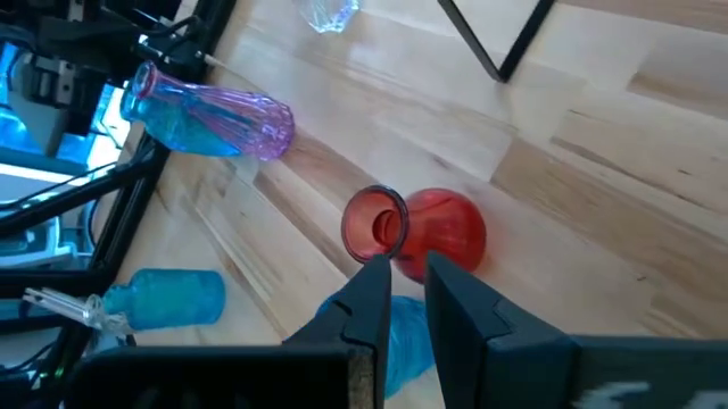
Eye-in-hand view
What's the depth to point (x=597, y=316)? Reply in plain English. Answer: Close to 218 millimeters.
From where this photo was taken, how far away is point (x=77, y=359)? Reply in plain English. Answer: 659 millimeters from the camera.
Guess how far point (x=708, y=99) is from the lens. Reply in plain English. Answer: Estimated at 205 millimeters.
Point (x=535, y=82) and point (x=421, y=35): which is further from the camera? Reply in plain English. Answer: The more distant is point (x=421, y=35).
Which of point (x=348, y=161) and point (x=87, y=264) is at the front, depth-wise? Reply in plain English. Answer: Point (x=348, y=161), by the look of it.
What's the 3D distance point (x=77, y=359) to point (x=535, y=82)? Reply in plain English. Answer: roughly 842 millimeters
